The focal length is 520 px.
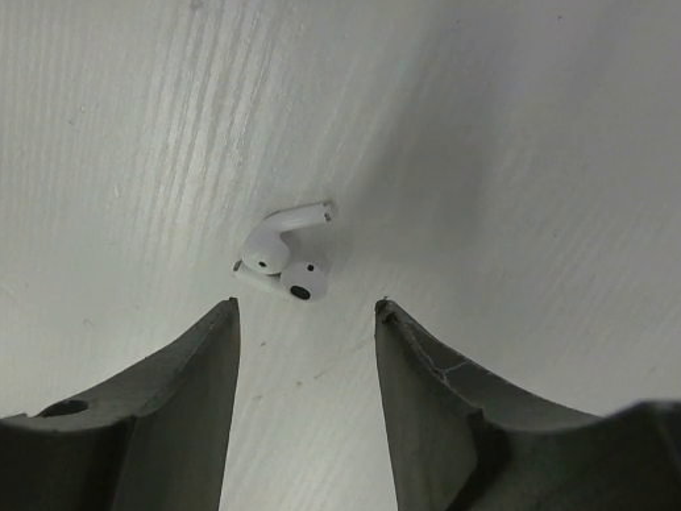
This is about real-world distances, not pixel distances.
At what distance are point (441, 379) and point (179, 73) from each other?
0.395 feet

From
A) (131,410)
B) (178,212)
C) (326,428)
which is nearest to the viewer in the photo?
(131,410)

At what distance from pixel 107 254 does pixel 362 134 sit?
0.101 metres

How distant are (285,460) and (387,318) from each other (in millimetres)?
108

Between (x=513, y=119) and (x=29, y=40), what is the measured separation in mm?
149

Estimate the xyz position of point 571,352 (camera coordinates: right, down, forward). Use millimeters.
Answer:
(76, 32, 174)

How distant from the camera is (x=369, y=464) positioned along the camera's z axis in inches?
8.01

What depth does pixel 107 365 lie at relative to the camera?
0.659 feet

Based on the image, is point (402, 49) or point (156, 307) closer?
point (402, 49)

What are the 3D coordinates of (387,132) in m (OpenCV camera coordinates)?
(0.014, -0.037, 0.153)

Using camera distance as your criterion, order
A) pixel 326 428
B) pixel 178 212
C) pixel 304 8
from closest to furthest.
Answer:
1. pixel 304 8
2. pixel 178 212
3. pixel 326 428

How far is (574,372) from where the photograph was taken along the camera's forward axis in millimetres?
177

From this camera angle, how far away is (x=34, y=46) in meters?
0.155

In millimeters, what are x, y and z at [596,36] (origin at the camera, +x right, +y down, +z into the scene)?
(67, -58, 138)

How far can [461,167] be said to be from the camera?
0.508ft

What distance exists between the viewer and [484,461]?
59 mm

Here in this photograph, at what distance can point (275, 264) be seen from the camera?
171 mm

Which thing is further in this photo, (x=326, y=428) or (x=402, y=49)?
(x=326, y=428)

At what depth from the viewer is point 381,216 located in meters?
0.164

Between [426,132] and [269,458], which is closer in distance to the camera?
[426,132]

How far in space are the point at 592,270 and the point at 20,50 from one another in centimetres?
19.2

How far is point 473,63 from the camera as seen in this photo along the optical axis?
14.3 centimetres

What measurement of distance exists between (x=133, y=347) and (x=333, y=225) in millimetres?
95
